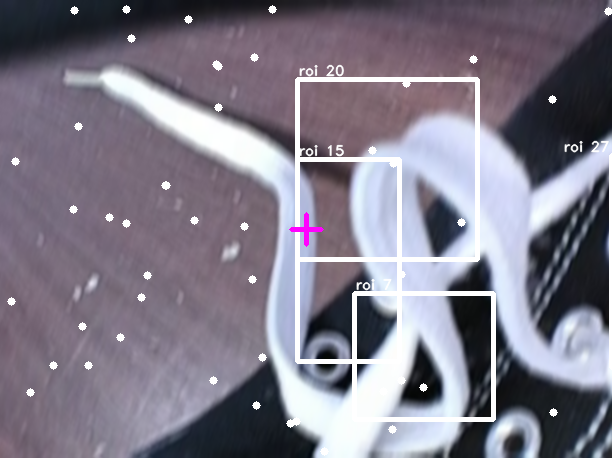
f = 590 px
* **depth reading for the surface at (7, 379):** 181 millimeters.
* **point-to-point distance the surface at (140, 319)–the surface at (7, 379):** 64 millimeters.
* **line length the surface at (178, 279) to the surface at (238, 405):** 62 millimeters.
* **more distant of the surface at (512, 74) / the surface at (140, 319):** The surface at (140, 319).
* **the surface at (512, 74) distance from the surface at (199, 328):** 104 millimeters.
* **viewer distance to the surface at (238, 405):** 107 millimeters.
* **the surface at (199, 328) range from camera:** 154 millimeters.
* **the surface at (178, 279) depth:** 161 millimeters.
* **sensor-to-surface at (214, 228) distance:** 160 millimeters.
